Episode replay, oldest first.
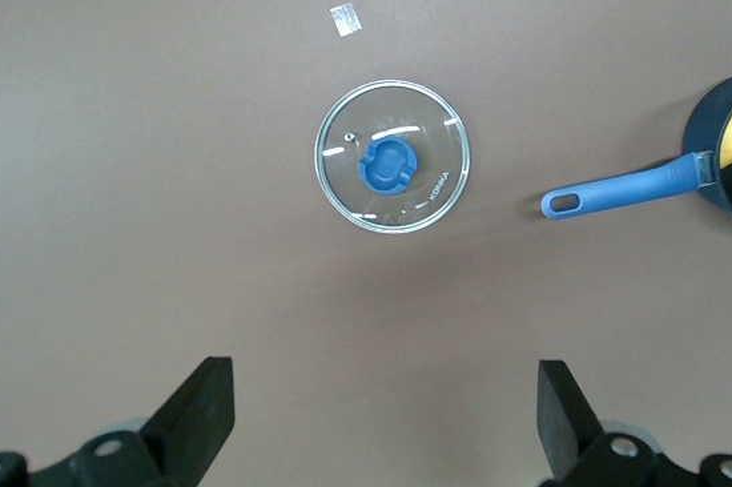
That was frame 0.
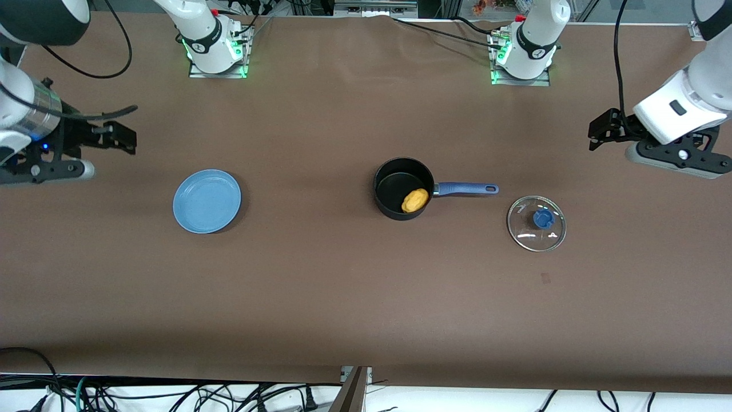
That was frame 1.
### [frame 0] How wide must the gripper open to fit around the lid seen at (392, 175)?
~17.2 cm

